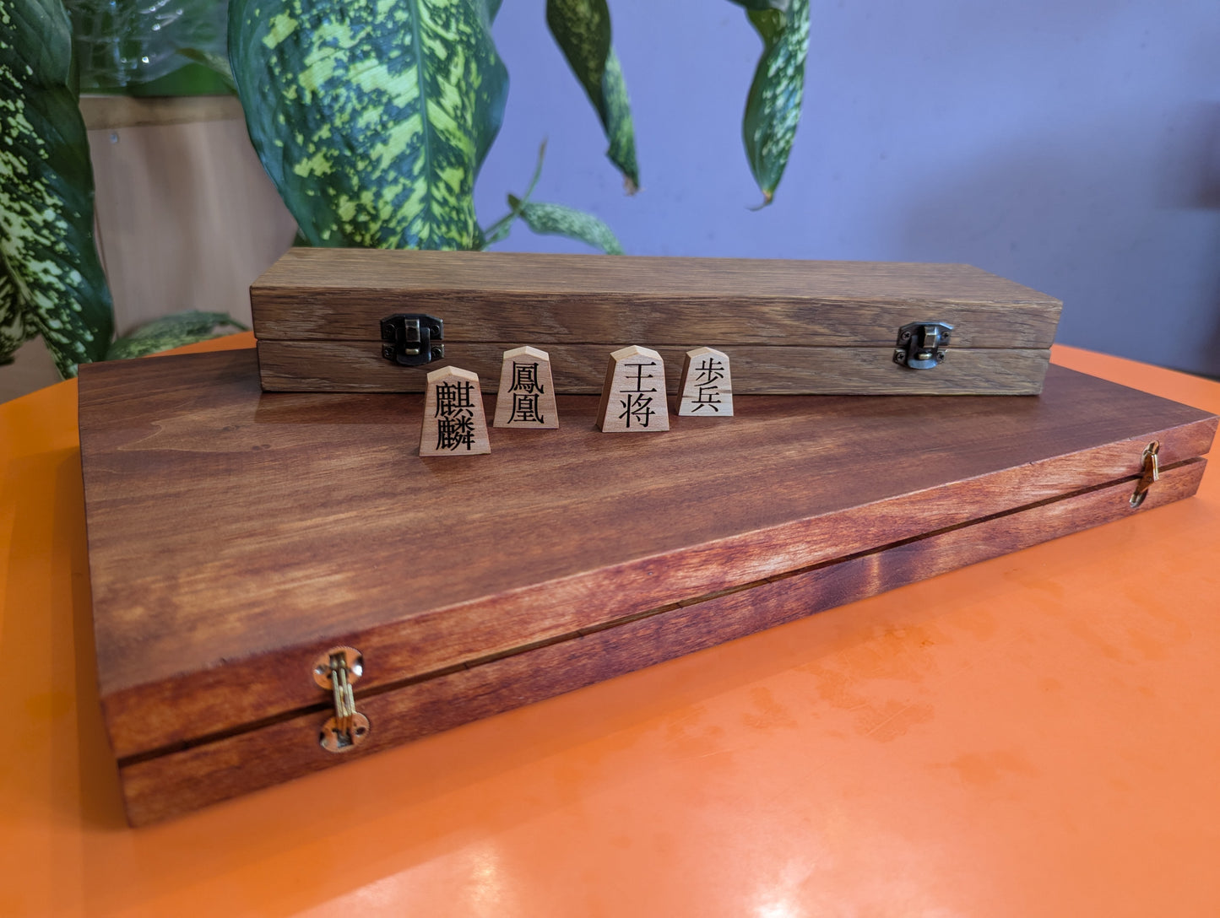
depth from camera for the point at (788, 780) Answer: It's roughly 26.3 cm from the lens.
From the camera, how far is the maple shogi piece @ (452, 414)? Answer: Approximately 33.4 cm.
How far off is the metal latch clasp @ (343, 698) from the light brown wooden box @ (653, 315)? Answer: About 20.0 cm apart.
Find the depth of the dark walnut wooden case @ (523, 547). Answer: Depth: 28.7 cm.
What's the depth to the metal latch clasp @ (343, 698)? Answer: About 25.2 cm from the camera.
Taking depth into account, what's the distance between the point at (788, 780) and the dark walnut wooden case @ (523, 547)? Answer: Around 9.3 cm, point to point.
